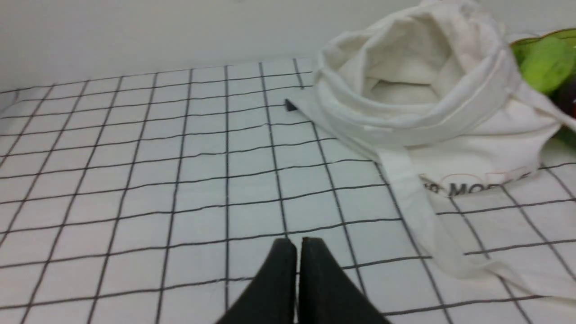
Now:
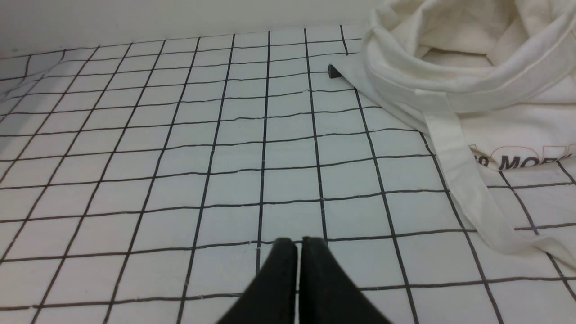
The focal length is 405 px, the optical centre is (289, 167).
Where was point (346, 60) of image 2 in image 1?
[301, 94]
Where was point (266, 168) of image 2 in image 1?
[230, 204]
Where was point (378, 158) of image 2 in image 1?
[337, 189]
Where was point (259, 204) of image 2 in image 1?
[225, 241]
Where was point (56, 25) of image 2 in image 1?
[9, 64]
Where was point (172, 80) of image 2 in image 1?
[131, 118]
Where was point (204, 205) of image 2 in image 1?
[170, 244]
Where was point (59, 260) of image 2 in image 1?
[25, 308]
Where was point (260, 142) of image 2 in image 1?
[223, 177]
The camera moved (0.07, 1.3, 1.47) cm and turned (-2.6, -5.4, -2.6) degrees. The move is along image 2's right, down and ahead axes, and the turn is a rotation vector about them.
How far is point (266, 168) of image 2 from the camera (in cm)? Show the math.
Match in image 1: (230, 204)
Lens distortion: small
With the camera's turn undone = (230, 204) rotated by (2.6, 5.4, 2.6) degrees = (267, 183)
Parallax in y = 183 − 168 = 15 px
Pixels from centre = 183 − 167 = 16 px
Depth = (focal length × move down − pixels from centre × move ahead) / parallax = (405 × 1.3 − 16 × 1.47) / 15 = (526.5 − 23.52) / 15 = 502.98 / 15 = 33.5 cm
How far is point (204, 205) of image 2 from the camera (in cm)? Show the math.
Match in image 1: (170, 244)
Lens distortion: small
With the camera's turn undone = (170, 244) rotated by (2.6, 5.4, 2.6) degrees = (208, 219)
Parallax in y = 219 − 205 = 14 px
Pixels from centre = 219 − 167 = 52 px
Depth = (focal length × move down − pixels from centre × move ahead) / parallax = (405 × 1.3 − 52 × 1.47) / 14 = (526.5 − 76.44) / 14 = 450.06 / 14 = 32.1 cm
